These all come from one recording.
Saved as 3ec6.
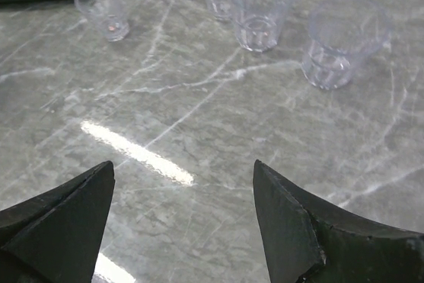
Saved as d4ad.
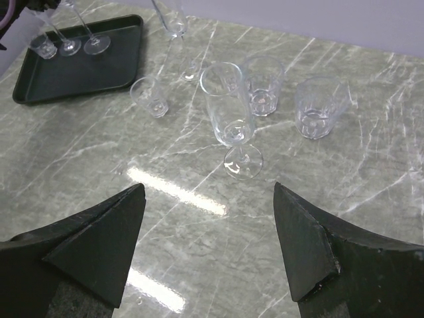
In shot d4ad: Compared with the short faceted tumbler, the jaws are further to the left in the image.
